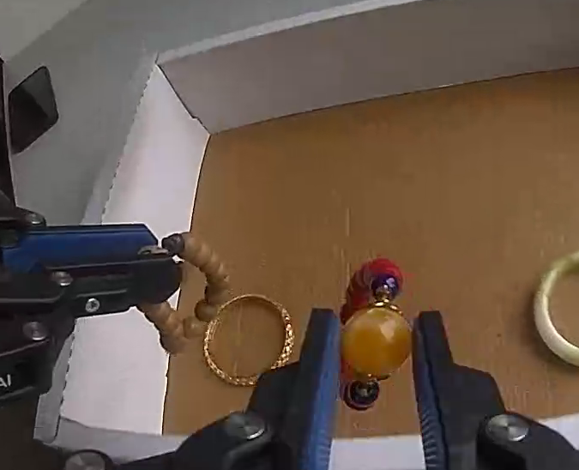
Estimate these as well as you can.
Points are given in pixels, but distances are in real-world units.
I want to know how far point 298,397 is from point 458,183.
30.3cm
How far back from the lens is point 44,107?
62.8cm
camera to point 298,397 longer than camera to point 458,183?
no
